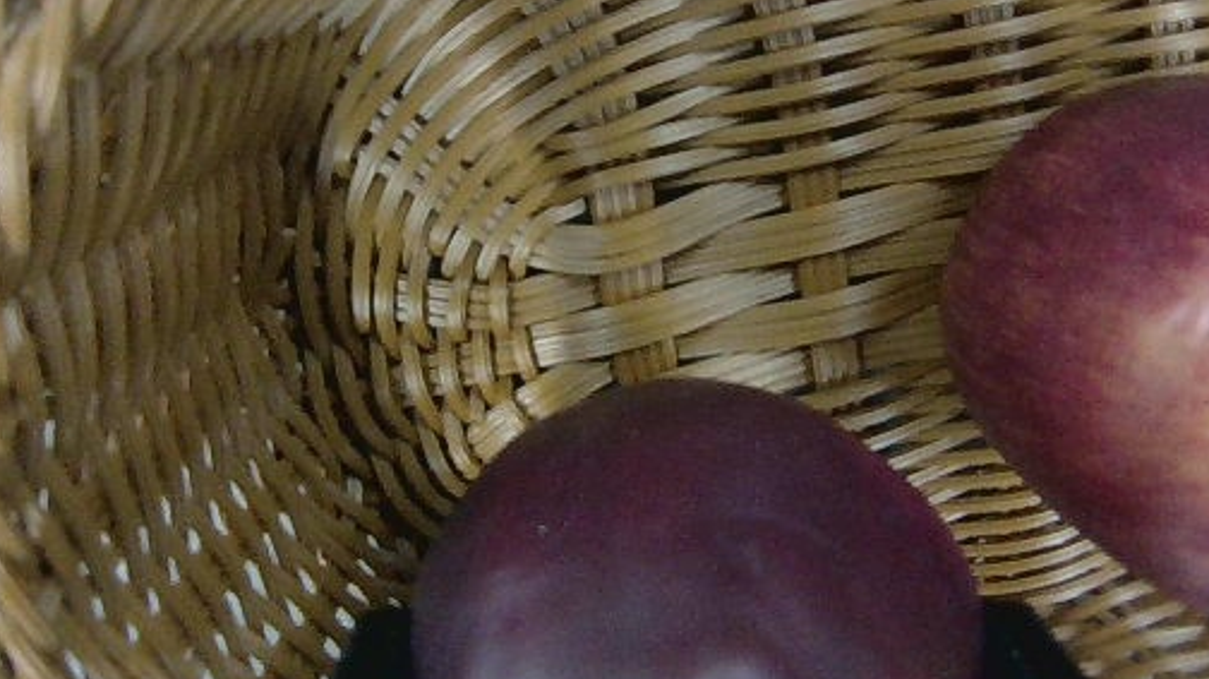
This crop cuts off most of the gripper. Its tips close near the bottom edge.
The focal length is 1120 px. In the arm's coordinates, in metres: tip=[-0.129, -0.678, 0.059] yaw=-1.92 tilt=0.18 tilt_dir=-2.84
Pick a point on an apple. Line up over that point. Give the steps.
Apple: at (1155, 301)
Where the gripper would land: (641, 493)
Offset right in the image ~ 0.057 m
Offset up in the image ~ 0.053 m
Image right, in the arm's axes = (cos(yaw), sin(yaw)) = (cos(-1.92), sin(-1.92)) = (-0.342, -0.940)
Image up, in the arm's axes = (-sin(yaw), cos(yaw)) = (0.940, -0.342)
Move = offset right * image right + offset up * image up = 0.057 * (-0.342, -0.940) + 0.053 * (0.940, -0.342) = (0.030, -0.072) m
Goal = tip + move = (-0.129, -0.678) + (0.030, -0.072) = (-0.099, -0.750) m
Distance to move = sqrt(0.030**2 + (-0.072)**2) = 0.078 m
Lined up already (within 0.02 m)? 0.078 >= 0.02, so no
